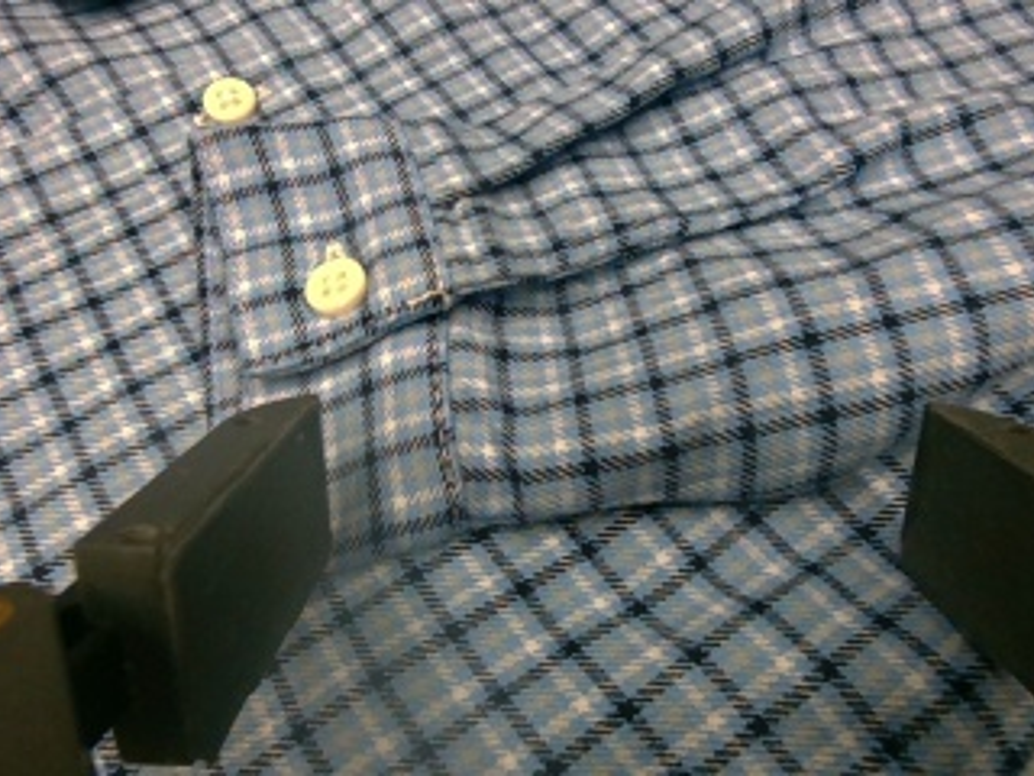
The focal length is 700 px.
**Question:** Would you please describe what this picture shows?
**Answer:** A close-up of a blue plaid shirt with a sleeve cuff and pale buttons, seen between two dark gripper fingers.

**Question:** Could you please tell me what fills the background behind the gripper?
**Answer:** The background is filled with blue plaid fabric with dark and white lines.

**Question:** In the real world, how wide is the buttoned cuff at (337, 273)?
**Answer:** 3.4 cm.

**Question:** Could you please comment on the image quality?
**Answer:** Slightly soft and grainy

